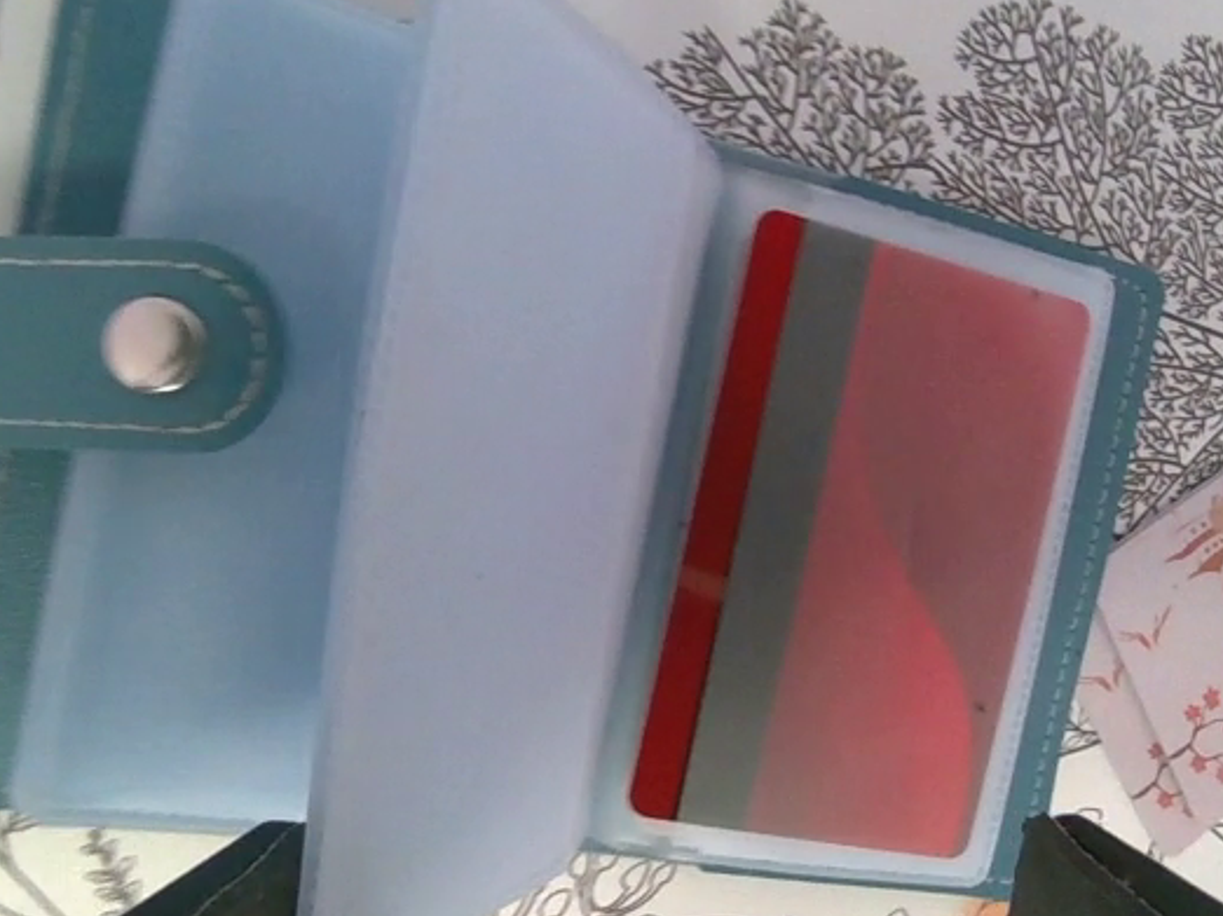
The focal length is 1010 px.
If the goal is to get the red VIP card at pixel (842, 657) nearer the photo's vertical midline, should I tap its right or left side?
right
If I push the red VIP card at pixel (842, 657) from its left side, will it move away from the centre or toward the centre of the photo?
away from the centre
